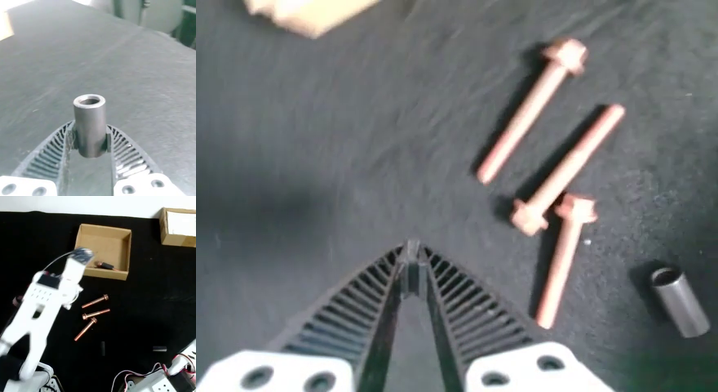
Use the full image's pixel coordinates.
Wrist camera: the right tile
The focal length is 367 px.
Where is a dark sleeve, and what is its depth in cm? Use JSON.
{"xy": [677, 300], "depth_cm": 18.6}
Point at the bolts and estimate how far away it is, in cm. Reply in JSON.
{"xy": [531, 110], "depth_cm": 17.6}
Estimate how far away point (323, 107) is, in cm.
18.7
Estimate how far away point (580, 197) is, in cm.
18.1
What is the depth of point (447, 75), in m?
0.180
